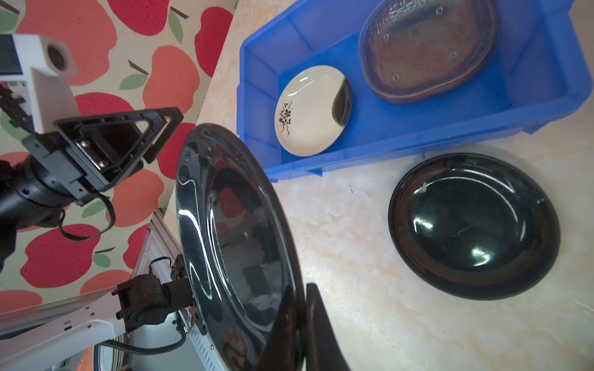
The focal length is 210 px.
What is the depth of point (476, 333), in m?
0.229
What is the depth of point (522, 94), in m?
0.207
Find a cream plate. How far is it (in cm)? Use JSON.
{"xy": [312, 113], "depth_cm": 37.6}
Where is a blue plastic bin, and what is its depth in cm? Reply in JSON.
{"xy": [531, 85], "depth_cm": 19.0}
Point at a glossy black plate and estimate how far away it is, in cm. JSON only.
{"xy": [473, 222], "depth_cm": 23.8}
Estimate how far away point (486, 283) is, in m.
0.217
